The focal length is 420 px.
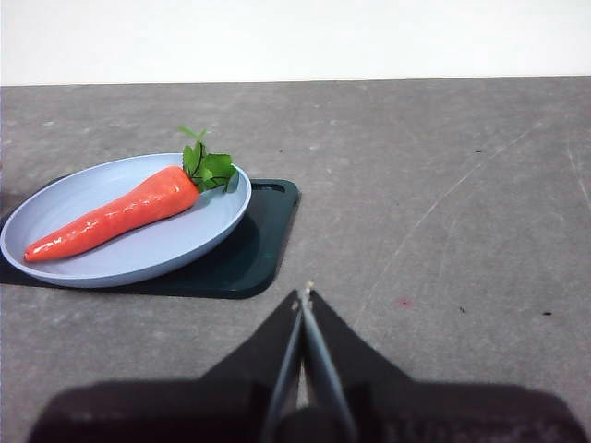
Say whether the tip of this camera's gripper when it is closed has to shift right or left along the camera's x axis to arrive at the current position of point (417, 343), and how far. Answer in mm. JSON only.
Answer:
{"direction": "right", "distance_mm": 70}

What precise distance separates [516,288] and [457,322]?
0.186ft

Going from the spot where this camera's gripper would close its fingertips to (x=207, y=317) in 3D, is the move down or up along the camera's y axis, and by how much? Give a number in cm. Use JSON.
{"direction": "down", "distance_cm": 3.7}

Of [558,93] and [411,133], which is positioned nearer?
[411,133]

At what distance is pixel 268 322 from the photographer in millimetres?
104

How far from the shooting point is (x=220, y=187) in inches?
16.30

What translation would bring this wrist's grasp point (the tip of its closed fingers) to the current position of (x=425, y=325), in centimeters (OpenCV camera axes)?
(7.8, 3.8, 14.7)

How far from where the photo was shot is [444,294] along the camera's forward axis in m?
0.291

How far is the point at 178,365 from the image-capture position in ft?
0.839

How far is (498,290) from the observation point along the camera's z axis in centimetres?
29.1

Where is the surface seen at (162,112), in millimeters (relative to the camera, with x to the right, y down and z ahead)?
(-216, -168, 646)

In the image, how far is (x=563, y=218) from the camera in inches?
13.97

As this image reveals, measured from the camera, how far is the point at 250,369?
82 mm

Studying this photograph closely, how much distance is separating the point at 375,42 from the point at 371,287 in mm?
520

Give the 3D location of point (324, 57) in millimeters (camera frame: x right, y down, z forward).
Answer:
(37, -278, 713)

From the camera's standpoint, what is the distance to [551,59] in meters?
0.662

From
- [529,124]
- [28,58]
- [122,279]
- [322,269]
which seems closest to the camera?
[122,279]

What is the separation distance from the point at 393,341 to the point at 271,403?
20.1 centimetres

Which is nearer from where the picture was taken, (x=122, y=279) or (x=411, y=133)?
(x=122, y=279)

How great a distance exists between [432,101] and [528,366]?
0.464 meters

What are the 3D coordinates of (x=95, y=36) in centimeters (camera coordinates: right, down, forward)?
(-36.9, -32.8, 74.5)

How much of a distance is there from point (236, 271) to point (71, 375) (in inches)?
4.83

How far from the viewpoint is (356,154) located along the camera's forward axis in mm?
485

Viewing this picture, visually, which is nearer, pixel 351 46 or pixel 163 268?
pixel 163 268

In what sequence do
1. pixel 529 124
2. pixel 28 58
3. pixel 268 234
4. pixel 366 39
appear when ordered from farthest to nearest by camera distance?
1. pixel 28 58
2. pixel 366 39
3. pixel 529 124
4. pixel 268 234

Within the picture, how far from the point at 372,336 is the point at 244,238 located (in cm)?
13.9

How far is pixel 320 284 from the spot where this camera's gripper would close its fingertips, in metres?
0.185
